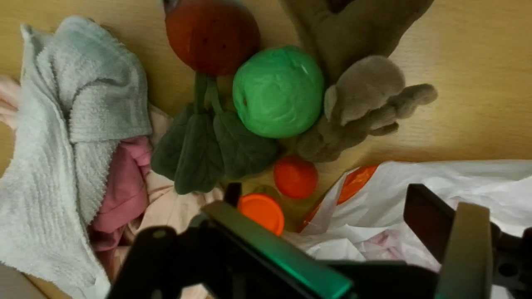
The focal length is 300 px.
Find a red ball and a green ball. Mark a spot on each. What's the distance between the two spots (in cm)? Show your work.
Red ball: pixel (295, 177), depth ≈ 29.8 cm
Green ball: pixel (279, 91), depth ≈ 23.9 cm
Difference in the image plane ≈ 7.5 cm
Depth difference = 29.8 - 23.9 = 5.9 cm
Straight-line distance = √(difference in the image plane² + depth difference²) = √(7.5² + 5.9²) = 9.5 cm
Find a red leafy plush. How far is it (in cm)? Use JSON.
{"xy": [212, 37], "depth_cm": 25.4}
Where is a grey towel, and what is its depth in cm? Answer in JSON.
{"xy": [103, 100], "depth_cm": 27.3}
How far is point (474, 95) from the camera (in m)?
0.29
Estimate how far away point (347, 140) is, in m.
0.27
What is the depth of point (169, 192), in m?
0.32
